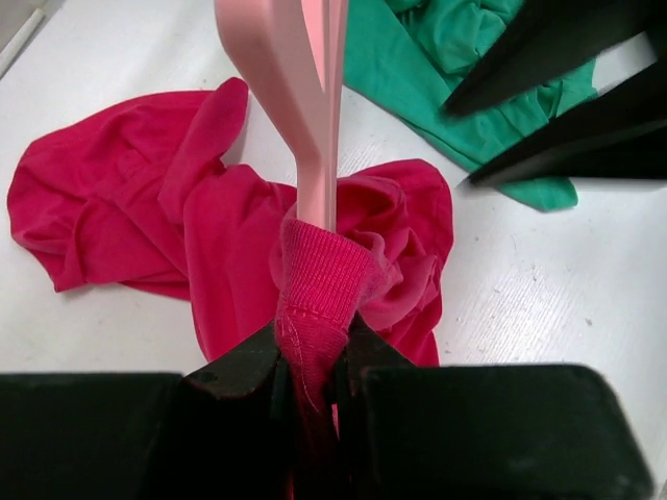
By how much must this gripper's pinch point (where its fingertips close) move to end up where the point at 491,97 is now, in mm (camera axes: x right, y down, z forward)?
(73, -85, 27)

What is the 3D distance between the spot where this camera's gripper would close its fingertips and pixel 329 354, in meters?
0.06

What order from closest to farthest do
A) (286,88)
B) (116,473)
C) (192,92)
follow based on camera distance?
(116,473) < (286,88) < (192,92)

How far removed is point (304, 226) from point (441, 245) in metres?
0.28

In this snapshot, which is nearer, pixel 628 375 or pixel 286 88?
pixel 286 88

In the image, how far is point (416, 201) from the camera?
349 millimetres

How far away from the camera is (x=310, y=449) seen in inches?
3.43

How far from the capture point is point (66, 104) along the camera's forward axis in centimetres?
37.9

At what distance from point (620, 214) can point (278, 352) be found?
0.41m

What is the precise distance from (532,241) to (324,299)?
33.7 cm

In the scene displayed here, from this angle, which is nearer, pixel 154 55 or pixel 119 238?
pixel 119 238

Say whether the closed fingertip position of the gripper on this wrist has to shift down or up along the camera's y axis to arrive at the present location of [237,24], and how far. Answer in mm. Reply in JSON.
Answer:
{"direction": "up", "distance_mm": 48}

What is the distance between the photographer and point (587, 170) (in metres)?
0.16

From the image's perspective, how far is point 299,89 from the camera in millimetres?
73

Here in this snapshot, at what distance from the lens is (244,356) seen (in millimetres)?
87

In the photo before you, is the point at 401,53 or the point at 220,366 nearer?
the point at 220,366

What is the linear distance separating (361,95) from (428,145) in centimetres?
8.0

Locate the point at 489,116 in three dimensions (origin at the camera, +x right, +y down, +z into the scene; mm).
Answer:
(143, -131, 380)

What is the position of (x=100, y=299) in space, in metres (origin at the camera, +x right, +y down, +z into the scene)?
(-0.205, 0.038, 0.352)

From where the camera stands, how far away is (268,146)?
14.82 inches

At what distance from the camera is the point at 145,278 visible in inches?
13.53

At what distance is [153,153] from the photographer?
0.35 m

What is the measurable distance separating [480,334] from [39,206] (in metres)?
0.40

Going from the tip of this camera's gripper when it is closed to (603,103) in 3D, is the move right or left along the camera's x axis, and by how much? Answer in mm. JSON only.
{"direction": "right", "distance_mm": 88}

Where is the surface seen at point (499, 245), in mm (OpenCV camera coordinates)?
(148, -10, 369)

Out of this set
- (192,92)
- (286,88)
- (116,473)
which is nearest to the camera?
(116,473)

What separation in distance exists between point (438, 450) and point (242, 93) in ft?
1.27
